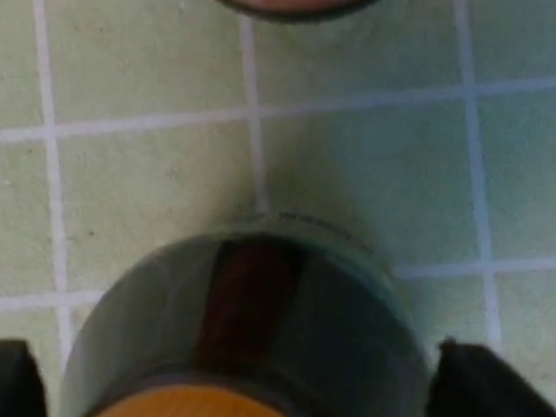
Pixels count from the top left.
Relative to the camera, the surface at (358, 13) sits at a depth of 9 inches.
The photo places the surface at (453, 235) at a depth of 9 inches.
Seen from the camera, the surface at (326, 112) lies at a depth of 9 inches.
The distance of the surface at (326, 112) from the surface at (358, 13) is about 1 inch.
In camera coordinates, the surface at (337, 188) has a depth of 9 inches.
The depth of the surface at (529, 103) is 9 inches.
